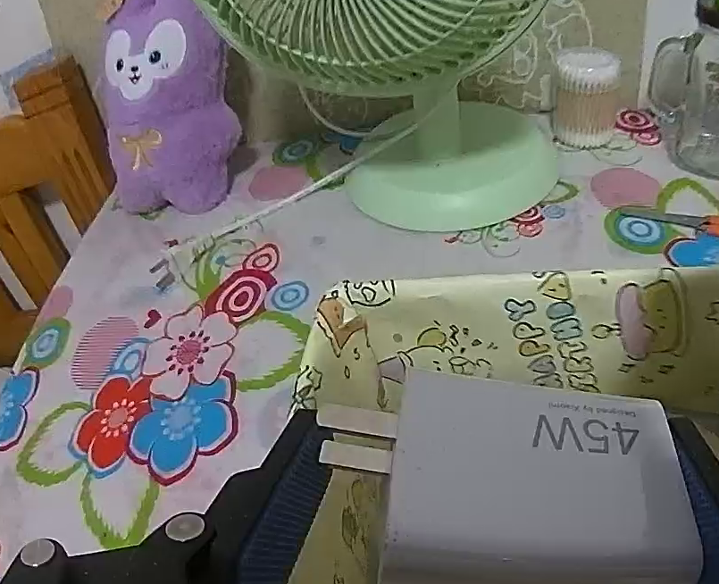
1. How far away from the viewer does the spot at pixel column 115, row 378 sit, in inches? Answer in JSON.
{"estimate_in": 13.8}
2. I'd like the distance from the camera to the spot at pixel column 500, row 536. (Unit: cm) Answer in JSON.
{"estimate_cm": 7.9}
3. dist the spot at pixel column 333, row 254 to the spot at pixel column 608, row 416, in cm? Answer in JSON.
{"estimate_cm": 31.1}
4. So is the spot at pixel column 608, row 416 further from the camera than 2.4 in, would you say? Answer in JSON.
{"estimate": true}
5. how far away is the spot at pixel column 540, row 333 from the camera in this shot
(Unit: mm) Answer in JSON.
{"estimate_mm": 213}
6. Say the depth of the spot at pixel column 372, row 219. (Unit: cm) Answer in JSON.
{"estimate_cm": 41.6}
